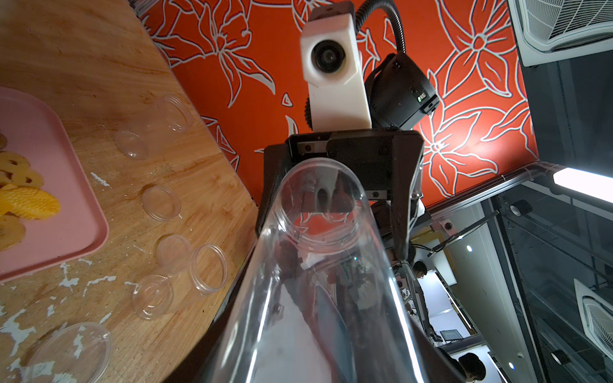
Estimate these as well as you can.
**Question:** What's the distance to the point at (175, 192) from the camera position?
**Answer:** It's about 45.4 cm away.

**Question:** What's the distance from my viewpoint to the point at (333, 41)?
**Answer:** 14.2 cm or so.

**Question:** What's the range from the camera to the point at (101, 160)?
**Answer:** Approximately 34.7 cm.

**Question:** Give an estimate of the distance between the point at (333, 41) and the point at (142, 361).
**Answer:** Close to 41.5 cm.

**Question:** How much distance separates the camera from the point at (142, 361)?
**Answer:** About 28.4 cm.

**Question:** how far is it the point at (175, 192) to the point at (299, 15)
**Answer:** It comes to 58.5 cm.

